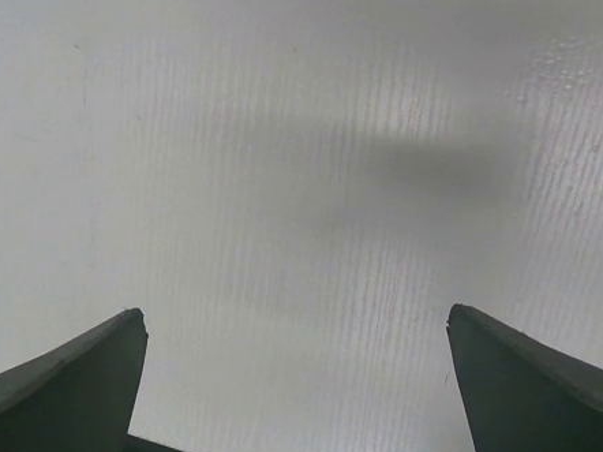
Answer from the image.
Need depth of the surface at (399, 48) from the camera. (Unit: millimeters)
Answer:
It's 244mm away.
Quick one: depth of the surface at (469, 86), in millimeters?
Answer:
I'd estimate 241mm.
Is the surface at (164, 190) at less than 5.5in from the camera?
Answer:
no
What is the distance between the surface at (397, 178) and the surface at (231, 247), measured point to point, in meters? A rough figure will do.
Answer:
Just about 0.09m.
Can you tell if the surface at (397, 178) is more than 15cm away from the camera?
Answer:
yes
